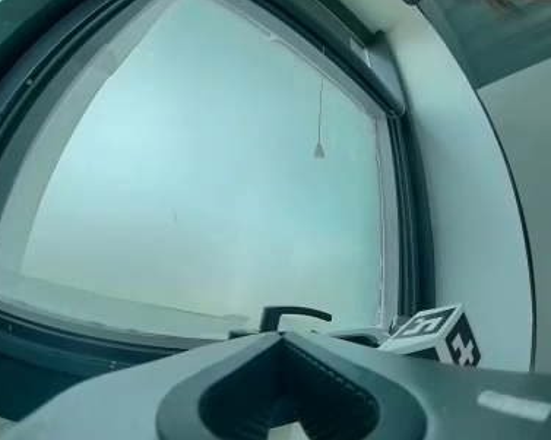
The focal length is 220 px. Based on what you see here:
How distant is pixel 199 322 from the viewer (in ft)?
0.916

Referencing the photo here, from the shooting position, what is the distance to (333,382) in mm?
69

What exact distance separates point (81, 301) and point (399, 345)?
0.341m

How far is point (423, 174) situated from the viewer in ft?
2.030

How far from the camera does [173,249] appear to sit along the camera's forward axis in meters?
0.284

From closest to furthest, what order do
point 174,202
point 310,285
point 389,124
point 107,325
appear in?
point 107,325 → point 174,202 → point 310,285 → point 389,124

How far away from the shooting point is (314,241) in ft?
1.443

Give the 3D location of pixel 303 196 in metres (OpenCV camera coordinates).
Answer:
(0.057, -0.048, 0.449)

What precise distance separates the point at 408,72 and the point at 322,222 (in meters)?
0.860

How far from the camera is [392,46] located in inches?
34.56

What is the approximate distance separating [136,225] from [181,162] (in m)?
0.116

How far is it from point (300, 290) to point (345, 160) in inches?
14.70

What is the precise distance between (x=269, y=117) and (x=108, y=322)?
0.450 meters

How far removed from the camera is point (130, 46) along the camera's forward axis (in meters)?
0.292

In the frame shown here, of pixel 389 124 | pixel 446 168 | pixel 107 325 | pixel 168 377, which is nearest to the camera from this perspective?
pixel 168 377

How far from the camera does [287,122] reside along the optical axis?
472 millimetres

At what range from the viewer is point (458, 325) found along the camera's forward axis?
5.87 inches

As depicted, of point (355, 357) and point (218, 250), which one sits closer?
point (355, 357)

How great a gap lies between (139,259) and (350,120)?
671 millimetres

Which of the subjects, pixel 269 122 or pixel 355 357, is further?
pixel 269 122

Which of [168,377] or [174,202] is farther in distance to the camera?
[174,202]

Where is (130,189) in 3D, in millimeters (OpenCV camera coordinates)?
(-195, -42, 267)

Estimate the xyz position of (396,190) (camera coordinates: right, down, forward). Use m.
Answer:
(0.366, -0.090, 0.618)
